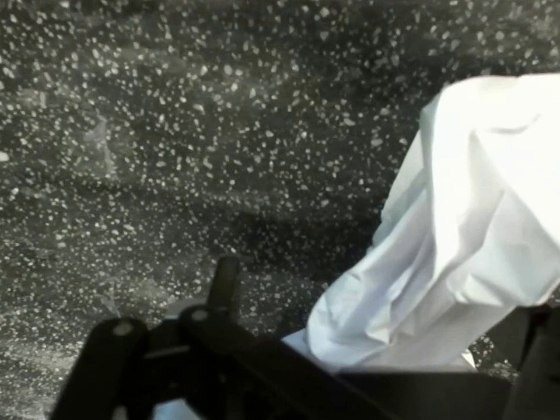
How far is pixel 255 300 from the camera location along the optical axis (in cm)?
19.9

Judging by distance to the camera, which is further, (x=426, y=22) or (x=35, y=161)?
(x=35, y=161)

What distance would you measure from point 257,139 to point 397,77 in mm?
52

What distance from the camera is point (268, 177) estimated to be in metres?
0.164

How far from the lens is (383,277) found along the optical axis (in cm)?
13.8

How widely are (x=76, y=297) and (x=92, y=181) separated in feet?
0.239

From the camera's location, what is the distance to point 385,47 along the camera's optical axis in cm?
13.4

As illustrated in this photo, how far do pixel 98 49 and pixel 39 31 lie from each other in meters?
0.021

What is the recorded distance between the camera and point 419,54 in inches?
5.27

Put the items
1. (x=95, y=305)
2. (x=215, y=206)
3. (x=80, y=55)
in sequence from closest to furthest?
(x=80, y=55) < (x=215, y=206) < (x=95, y=305)

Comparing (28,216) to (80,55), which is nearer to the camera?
(80,55)

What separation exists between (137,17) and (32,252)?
12.6cm

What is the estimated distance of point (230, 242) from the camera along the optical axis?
183mm

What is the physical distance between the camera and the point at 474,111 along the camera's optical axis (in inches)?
5.22

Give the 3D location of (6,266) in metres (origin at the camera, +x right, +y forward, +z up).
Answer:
(-0.135, 0.210, -0.028)

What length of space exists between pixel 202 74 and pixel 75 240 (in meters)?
0.102

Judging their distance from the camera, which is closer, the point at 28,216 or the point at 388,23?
the point at 388,23

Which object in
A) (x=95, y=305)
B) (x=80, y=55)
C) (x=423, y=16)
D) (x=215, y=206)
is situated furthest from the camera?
(x=95, y=305)

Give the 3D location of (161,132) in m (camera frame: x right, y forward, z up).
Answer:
(-0.045, 0.160, 0.029)

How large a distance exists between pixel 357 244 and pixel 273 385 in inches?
3.98

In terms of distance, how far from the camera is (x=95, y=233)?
190 mm

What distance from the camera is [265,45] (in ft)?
0.455

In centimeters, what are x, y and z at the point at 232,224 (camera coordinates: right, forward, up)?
(-2.0, 17.8, -0.6)
